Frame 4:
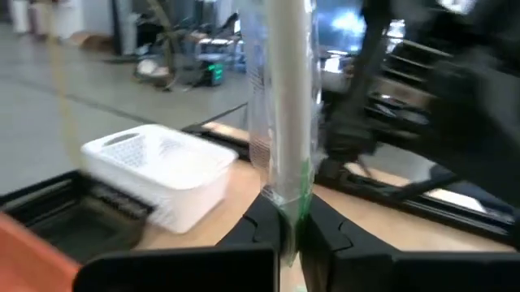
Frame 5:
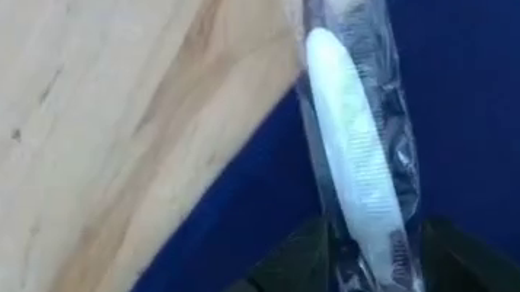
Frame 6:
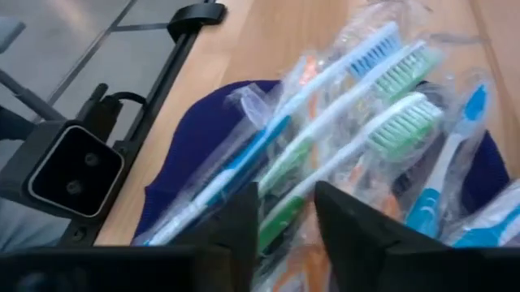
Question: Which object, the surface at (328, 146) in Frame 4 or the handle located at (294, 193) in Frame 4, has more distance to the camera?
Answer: the surface at (328, 146) in Frame 4

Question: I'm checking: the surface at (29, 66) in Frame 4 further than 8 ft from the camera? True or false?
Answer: true

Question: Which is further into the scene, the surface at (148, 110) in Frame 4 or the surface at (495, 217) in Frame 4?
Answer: the surface at (148, 110) in Frame 4

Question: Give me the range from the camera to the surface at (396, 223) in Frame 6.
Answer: 0.2 ft

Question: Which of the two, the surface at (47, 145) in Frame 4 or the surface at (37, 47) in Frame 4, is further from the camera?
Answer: the surface at (37, 47) in Frame 4

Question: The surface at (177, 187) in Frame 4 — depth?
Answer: 1.1 ft

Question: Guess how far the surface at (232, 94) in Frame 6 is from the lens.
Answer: 0.6 ft

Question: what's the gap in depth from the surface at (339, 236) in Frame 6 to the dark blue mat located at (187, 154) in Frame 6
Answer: 0.3 ft

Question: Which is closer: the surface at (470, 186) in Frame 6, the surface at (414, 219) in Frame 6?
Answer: the surface at (414, 219) in Frame 6

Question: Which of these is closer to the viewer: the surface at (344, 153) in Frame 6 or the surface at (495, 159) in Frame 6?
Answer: the surface at (344, 153) in Frame 6

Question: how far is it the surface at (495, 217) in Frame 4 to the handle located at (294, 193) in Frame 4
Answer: 2.2 ft

